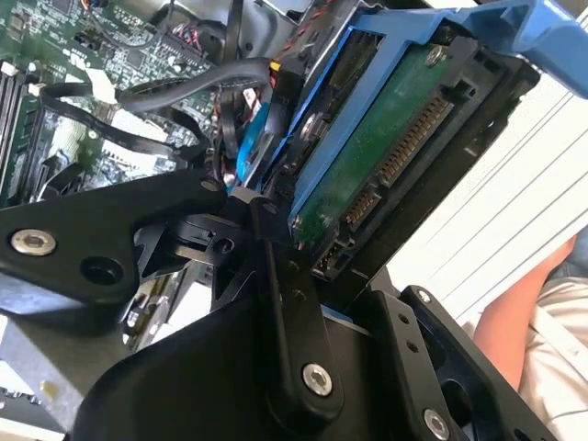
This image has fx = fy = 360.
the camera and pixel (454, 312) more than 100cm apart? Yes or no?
No
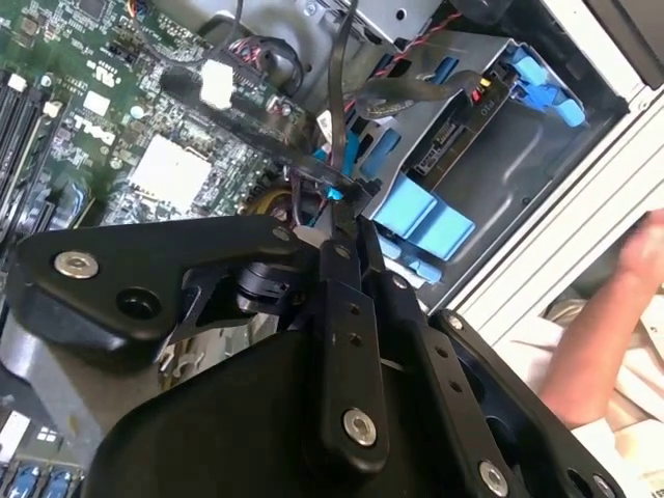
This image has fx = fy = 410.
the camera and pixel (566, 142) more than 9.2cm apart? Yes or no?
Yes
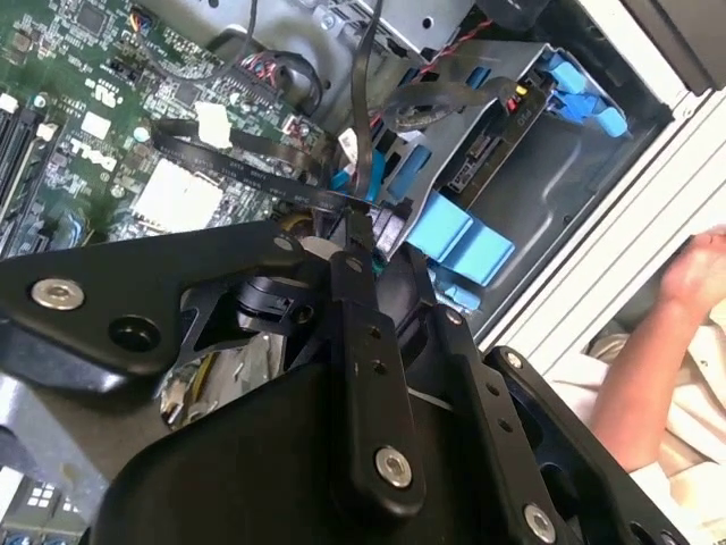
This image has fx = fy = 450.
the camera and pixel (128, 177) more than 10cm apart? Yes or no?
Yes
